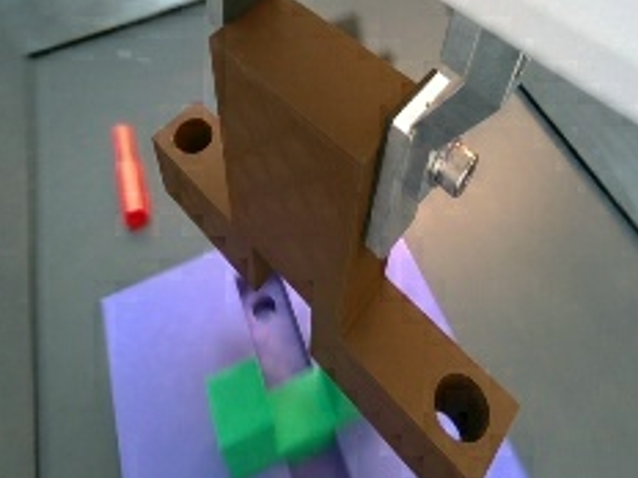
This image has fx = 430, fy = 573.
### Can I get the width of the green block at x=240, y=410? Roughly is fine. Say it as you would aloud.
twenty-eight millimetres

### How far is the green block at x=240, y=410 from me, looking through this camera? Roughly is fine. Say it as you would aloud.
two hundred twenty-eight millimetres

